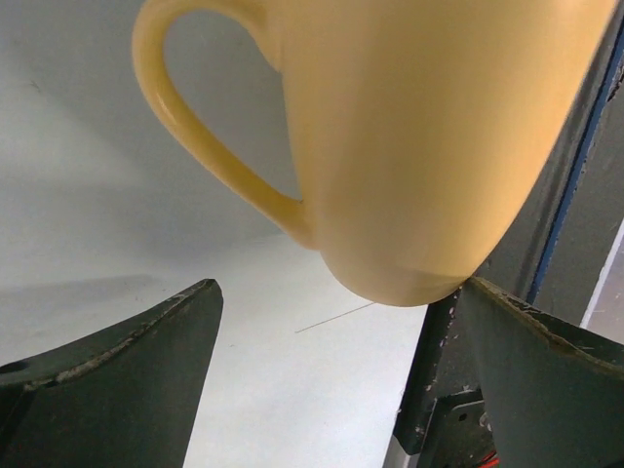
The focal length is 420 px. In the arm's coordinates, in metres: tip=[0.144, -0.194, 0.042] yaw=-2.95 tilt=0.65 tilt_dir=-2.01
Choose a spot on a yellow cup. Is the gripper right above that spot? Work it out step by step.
Yellow cup: at (431, 83)
Spot straight below the gripper: (305, 251)
Offset right in the picture ≈ 0.000 m
Offset up in the picture ≈ 0.069 m
Picture right, in the arm's axes = (cos(yaw), sin(yaw)) = (cos(-2.95), sin(-2.95)) = (-0.982, -0.190)
Picture up, in the arm's axes = (-sin(yaw), cos(yaw)) = (0.190, -0.982)
Move = offset right × picture right + offset up × picture up = 0.000 × (-0.982, -0.190) + 0.069 × (0.190, -0.982) = (0.013, -0.068) m
Goal = tip + move = (0.144, -0.194) + (0.013, -0.068) = (0.157, -0.262) m
Distance to move = √(0.013² + (-0.068)²) = 0.069 m
Lined up (within 0.02 m)? 0.069 ≥ 0.02, so no
